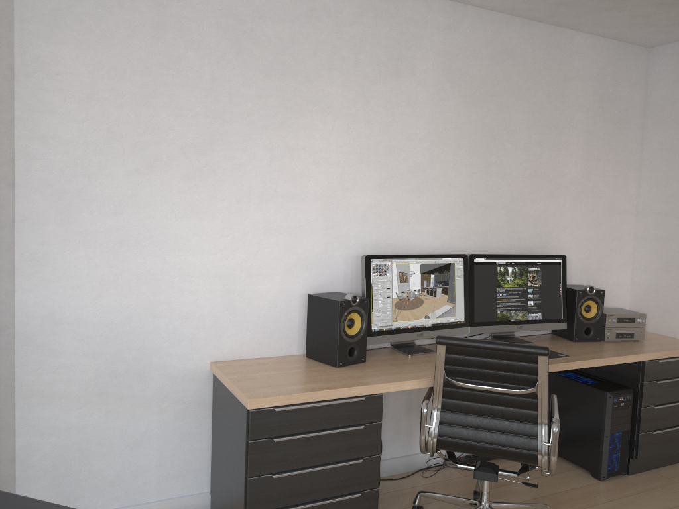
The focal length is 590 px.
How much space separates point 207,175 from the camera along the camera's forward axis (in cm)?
277

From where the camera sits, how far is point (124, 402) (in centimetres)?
269

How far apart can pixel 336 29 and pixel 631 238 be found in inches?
102

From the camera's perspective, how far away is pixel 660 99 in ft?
13.1

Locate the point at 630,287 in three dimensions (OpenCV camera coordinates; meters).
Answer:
(2.07, 0.23, 4.18)

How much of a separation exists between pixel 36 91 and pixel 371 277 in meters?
1.73

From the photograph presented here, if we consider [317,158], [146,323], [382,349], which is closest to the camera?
[146,323]

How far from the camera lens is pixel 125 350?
105 inches

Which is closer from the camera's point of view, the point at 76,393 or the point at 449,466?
the point at 76,393

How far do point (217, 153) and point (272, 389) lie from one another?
3.71ft

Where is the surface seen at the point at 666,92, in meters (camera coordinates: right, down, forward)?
(2.19, -1.09, 3.95)

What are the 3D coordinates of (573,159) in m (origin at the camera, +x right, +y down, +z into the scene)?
(1.52, -0.62, 3.82)

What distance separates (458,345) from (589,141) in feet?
7.03

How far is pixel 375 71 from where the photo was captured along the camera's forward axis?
312 cm

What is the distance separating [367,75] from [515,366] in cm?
166

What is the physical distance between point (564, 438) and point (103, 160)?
307 centimetres

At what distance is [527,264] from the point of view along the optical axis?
3.54 meters

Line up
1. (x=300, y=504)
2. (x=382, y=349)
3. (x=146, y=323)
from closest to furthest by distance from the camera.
(x=300, y=504) → (x=146, y=323) → (x=382, y=349)

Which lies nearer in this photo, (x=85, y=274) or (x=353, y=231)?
(x=85, y=274)

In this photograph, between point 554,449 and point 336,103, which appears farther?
point 336,103

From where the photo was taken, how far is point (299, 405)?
241 centimetres

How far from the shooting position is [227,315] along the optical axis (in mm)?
2871

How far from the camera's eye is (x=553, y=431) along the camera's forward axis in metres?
2.47
